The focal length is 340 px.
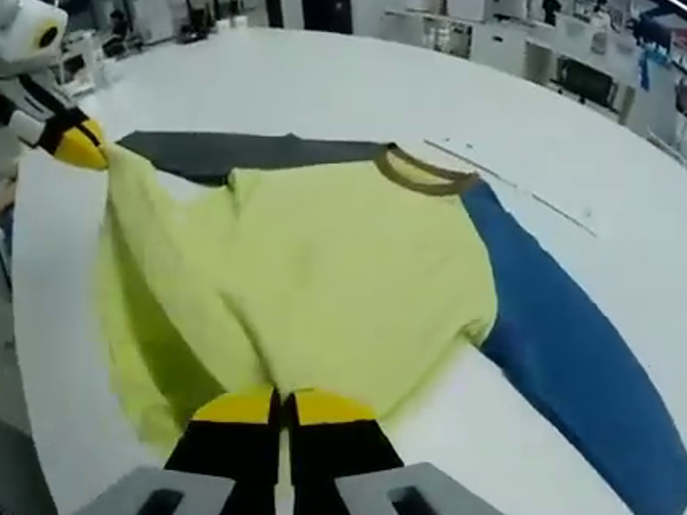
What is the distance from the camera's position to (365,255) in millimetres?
304

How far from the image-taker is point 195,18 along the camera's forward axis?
14.349 feet

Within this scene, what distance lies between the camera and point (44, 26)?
144 mm

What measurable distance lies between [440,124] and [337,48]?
61.5 centimetres

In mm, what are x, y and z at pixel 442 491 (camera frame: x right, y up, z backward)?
(23, -49, -57)

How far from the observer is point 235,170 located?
0.37 meters

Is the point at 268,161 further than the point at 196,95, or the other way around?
the point at 196,95

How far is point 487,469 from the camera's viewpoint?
0.588 ft

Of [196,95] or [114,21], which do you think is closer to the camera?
[196,95]

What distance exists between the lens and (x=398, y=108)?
1.830ft

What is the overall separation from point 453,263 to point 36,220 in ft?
1.81

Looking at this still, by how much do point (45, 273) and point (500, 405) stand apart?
466mm

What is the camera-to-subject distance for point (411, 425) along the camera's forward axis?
0.20m

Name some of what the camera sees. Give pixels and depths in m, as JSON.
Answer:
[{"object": "shirt", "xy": [313, 263], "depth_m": 0.295}]

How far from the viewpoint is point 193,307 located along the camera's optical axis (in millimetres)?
135

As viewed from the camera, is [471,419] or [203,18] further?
[203,18]

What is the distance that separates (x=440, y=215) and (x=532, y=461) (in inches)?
9.85

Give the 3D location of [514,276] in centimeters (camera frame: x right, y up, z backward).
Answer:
(16.0, -1.9, -28.8)
